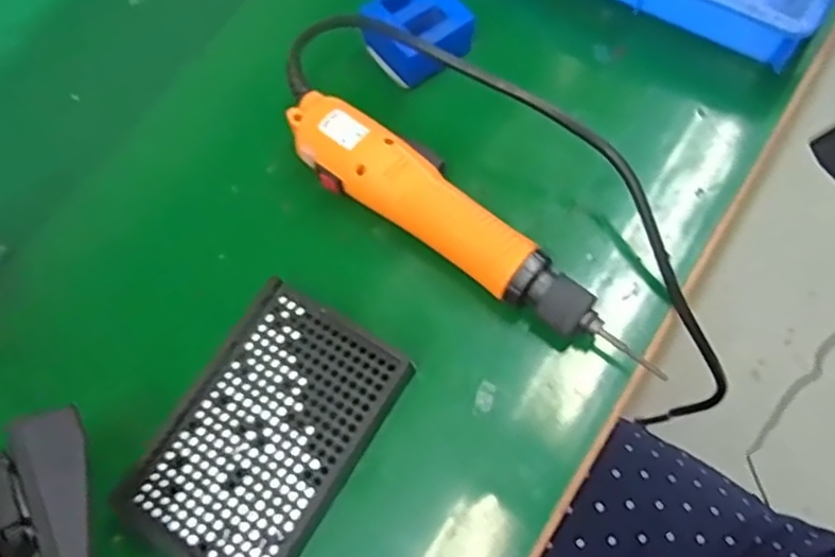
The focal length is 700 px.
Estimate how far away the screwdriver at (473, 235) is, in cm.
39.2
